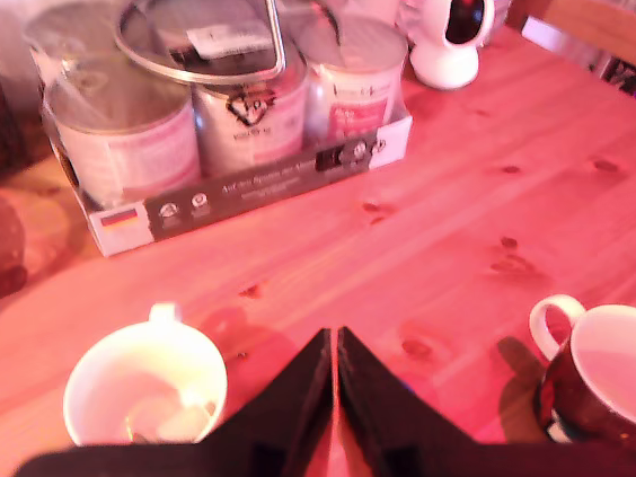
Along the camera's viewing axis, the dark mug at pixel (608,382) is 343 mm out.
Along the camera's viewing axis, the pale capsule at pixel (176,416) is 334 mm out.
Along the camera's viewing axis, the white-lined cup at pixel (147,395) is 337 mm out.
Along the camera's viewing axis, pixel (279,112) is 400 mm out.
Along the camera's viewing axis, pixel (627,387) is 335 mm out.
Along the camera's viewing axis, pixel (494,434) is 350 mm out.
